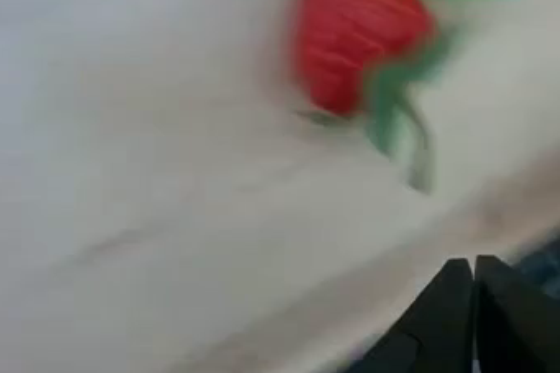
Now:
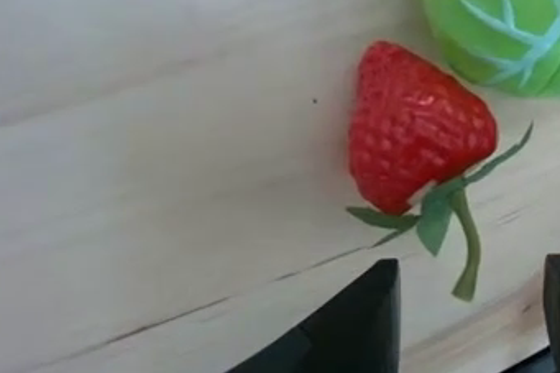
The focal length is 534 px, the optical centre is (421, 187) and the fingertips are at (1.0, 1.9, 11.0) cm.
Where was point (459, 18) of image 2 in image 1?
out of view
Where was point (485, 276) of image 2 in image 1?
[444, 180]
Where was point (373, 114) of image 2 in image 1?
[315, 12]
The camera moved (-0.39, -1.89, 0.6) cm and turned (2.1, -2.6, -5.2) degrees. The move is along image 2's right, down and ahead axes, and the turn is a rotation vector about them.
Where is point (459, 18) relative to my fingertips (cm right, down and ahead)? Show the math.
In image 1: out of view, so can't triangulate
Depth by eye: about 9.8 cm
Right of the camera = (x - centre x) * depth / focal length = (459 - 421) * 9.8 / 534 = 0.7 cm
Down from the camera = (y - centre y) * depth / focal length = (18 - 187) * 9.8 / 534 = -3.1 cm
From the fingertips = (right, down, depth) - fingertips = (0.7, -3.1, 9.8) - (1.0, 1.9, 11.0) = (-0.3, -5.0, -1.2) cm
Is that point where the fingertips would close? no
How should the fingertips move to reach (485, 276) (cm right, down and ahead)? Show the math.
In image 1: (444, 180)
Lens distortion: small
Corrected for the turn = (444, 180) rotated by (-2.1, 2.6, 5.2) degrees = (468, 203)
Parallax in y = 203 - 276 = -73 px
Pixels from centre = 203 - 187 = 16 px
Depth = (focal length * move down - pixels from centre * move ahead) / parallax = (534 * (-1.89) - 16 * 0.6) / (-73) = (-1009.26 - 9.6) / (-73) = -1018.86 / (-73) = 14.0 cm
Right of the camera = (x - centre x) * depth / focal length = (485 - 421) * 14.0 / 534 = 1.7 cm
Down from the camera = (y - centre y) * depth / focal length = (276 - 187) * 14.0 / 534 = 2.3 cm
From the fingertips = (right, down, depth) - fingertips = (1.7, 2.3, 14.0) - (1.0, 1.9, 11.0) = (0.7, 0.4, 3.0) cm
Is that point where the fingertips would close? no
